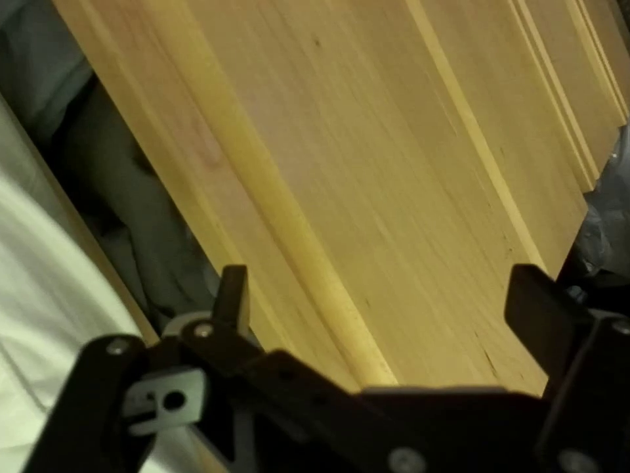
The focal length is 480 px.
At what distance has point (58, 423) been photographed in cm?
8.2

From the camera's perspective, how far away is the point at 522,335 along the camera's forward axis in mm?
155

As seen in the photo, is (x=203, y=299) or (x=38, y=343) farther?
(x=203, y=299)

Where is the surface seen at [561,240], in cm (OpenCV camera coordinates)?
(23.3, 0.4, 46.9)

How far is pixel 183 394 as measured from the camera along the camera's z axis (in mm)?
112

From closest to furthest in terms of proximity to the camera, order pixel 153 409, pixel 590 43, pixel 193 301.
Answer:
pixel 153 409, pixel 193 301, pixel 590 43

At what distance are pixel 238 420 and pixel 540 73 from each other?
562 millimetres

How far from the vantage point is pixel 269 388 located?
87 mm

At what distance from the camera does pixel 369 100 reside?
0.871 ft

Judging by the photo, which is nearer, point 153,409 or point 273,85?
point 153,409

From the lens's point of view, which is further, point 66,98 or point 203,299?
point 203,299

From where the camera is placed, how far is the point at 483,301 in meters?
0.299

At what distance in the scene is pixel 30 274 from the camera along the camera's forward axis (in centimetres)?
16.6

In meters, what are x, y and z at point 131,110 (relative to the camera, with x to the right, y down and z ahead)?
(-0.068, -0.047, 0.176)

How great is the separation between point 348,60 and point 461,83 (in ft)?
0.575

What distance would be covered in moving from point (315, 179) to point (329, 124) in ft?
0.110

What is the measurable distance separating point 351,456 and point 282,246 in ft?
0.450

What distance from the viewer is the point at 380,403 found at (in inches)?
3.62

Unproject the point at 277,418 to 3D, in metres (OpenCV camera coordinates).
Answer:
(-0.007, 0.032, 0.085)

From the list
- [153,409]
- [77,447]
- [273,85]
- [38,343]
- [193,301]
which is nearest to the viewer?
[77,447]

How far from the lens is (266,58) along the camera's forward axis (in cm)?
21.9

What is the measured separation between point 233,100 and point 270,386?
0.470 feet

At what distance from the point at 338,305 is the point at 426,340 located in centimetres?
6.3
